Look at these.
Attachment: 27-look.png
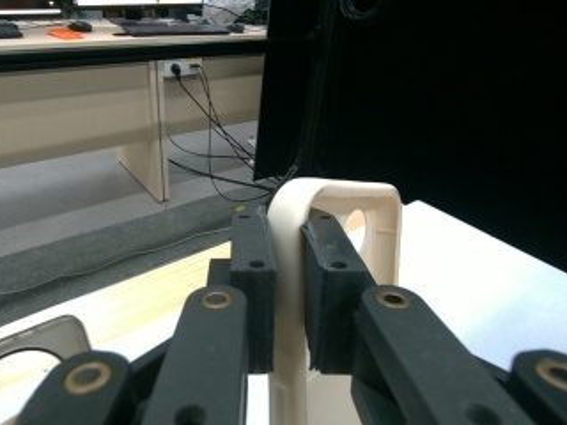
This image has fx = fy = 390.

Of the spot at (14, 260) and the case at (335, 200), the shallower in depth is the case at (335, 200).
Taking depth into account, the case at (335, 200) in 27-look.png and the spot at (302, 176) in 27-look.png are 149 cm apart.
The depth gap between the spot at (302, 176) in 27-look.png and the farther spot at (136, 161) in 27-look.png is 29 cm.
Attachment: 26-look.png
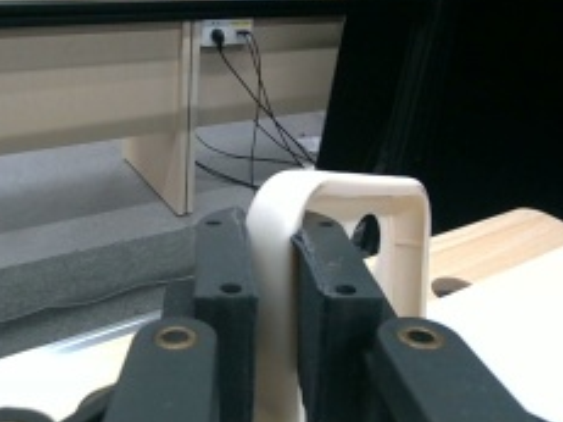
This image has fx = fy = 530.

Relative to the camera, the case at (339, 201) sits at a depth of 13 cm.
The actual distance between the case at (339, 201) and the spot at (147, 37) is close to 150 cm.
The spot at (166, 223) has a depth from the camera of 182 cm.
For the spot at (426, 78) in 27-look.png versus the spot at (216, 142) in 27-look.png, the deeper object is the spot at (216, 142) in 27-look.png.
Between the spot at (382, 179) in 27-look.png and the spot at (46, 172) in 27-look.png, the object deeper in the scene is the spot at (46, 172) in 27-look.png.
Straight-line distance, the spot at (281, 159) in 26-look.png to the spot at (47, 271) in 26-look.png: 106 cm.
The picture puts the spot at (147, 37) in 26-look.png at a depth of 149 cm.
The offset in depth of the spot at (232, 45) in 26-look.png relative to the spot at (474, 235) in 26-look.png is 97 cm.
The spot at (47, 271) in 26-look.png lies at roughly 152 cm from the camera.
